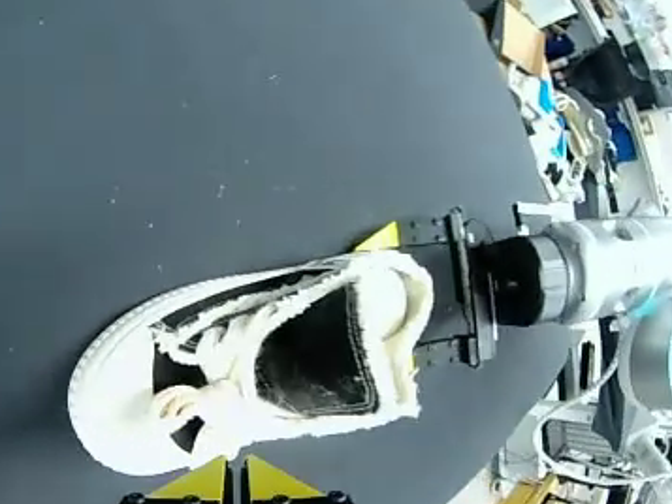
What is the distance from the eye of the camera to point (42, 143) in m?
0.196

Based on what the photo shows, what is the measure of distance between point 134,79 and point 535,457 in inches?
77.49

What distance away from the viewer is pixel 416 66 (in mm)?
443

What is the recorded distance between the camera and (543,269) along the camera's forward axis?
10.39 inches

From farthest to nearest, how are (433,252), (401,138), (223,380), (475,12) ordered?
(475,12) → (401,138) → (433,252) → (223,380)

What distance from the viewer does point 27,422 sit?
0.164 m

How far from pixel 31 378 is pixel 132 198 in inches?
5.15

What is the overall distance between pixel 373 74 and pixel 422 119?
7.5 centimetres

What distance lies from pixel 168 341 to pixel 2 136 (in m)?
0.176

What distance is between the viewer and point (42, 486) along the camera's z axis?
16.0 cm

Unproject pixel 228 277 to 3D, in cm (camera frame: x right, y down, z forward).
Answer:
(-7.1, 1.7, 25.9)

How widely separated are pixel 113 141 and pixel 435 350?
28.8 centimetres

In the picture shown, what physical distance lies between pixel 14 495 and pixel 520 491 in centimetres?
238.1

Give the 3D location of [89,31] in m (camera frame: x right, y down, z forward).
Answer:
(-0.167, -0.177, 0.223)

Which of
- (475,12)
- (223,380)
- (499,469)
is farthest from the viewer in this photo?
(499,469)

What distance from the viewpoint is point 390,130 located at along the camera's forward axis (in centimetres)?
38.4

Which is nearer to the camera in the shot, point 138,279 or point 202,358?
point 202,358

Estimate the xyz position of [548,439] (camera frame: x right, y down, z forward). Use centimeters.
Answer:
(102.9, 77.4, 149.3)

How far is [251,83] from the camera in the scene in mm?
296

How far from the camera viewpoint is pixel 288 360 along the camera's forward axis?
200 mm

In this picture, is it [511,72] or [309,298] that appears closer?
[309,298]

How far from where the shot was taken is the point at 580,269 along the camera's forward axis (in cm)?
29.3

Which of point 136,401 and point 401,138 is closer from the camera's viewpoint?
point 136,401
